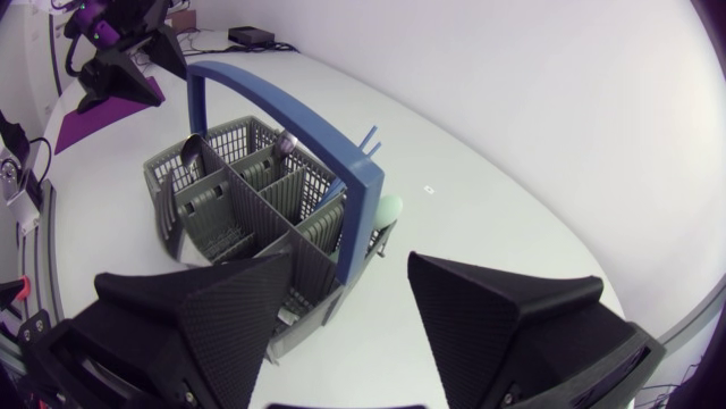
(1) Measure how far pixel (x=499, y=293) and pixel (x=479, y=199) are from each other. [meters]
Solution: approximately 0.479 m
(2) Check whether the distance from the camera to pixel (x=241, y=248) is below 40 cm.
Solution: yes
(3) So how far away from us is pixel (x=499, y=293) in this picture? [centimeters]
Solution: approximately 5.1 cm
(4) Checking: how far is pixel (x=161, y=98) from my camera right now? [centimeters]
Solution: approximately 50.0 cm
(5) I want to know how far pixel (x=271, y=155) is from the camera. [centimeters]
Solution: approximately 27.1 cm
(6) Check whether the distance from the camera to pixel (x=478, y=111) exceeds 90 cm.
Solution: no
